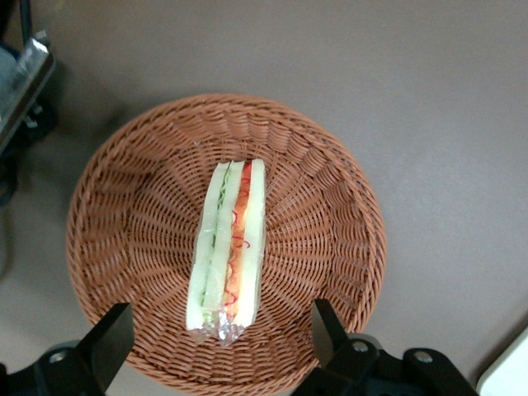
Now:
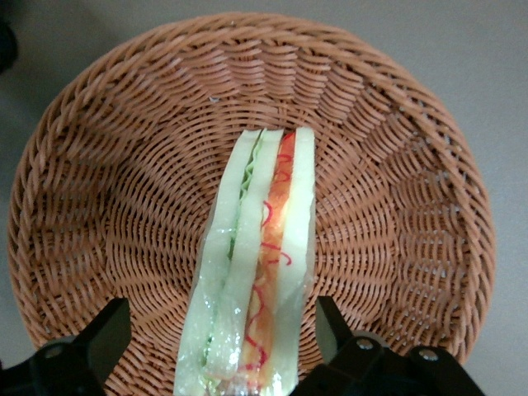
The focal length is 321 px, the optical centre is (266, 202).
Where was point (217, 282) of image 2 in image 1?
[206, 261]
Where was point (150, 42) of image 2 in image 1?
[153, 115]
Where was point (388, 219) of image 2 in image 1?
[323, 214]
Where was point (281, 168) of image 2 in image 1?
[243, 188]
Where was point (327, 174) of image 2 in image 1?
[277, 187]
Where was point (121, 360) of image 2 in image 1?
[146, 329]
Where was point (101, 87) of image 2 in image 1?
[124, 145]
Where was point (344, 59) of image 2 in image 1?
[275, 119]
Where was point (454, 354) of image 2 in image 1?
[366, 299]
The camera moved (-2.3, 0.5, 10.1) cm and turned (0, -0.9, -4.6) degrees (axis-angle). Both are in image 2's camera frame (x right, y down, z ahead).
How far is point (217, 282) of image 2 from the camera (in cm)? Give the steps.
In image 1: (206, 261)
Lens distortion: small
Without the rotation = (206, 261) rotated by (0, 0.9, 4.6) degrees = (207, 256)
Shift in y = 256 - 282 = -26 px
Pixels from centre = 256 - 202 = 54 px
Depth = (focal length · move down - pixels from centre · move ahead) / shift = (321 · 0.5 - 54 · 10.1) / (-26) = (160.5 - 545.4) / (-26) = -384.9 / (-26) = 14.8 cm
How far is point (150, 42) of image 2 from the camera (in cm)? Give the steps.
In image 1: (153, 115)
Lens distortion: small
Without the rotation = (153, 115) rotated by (0, 0.9, 4.6) degrees = (166, 107)
Shift in y = 107 - 42 = 65 px
Pixels from centre = 107 - 202 = -95 px
Depth = (focal length · move down - pixels from centre · move ahead) / shift = (321 · 0.5 - (-95) · 10.1) / 65 = (160.5 - (-959.5)) / 65 = 1120 / 65 = 17.2 cm
